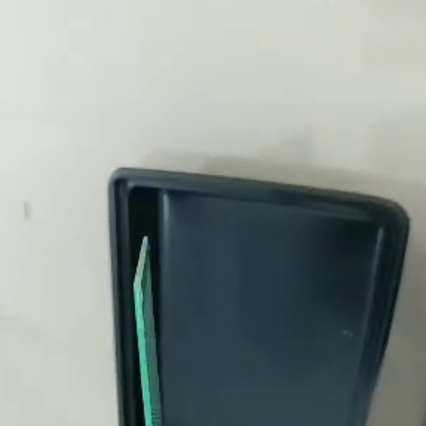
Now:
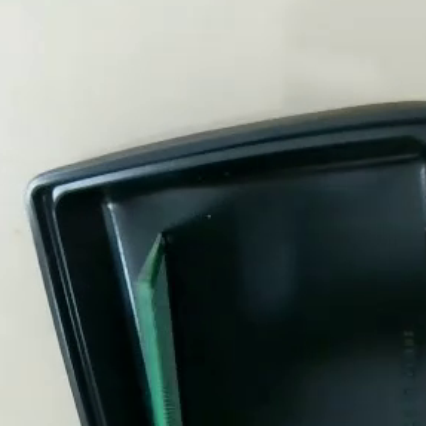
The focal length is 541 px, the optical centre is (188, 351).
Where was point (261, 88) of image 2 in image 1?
[265, 133]
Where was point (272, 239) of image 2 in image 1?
[267, 238]
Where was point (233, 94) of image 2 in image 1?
[246, 135]
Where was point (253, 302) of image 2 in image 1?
[252, 279]
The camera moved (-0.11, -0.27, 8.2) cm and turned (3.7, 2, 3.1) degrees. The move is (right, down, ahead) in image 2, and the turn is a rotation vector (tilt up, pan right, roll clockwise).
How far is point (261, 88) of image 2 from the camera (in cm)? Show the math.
Match in image 1: (265, 133)
Lens distortion: too large to triangulate
Depth ≈ 15.5 cm
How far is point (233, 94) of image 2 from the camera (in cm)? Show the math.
Match in image 1: (246, 135)
Lens distortion: too large to triangulate
Depth ≈ 16.0 cm
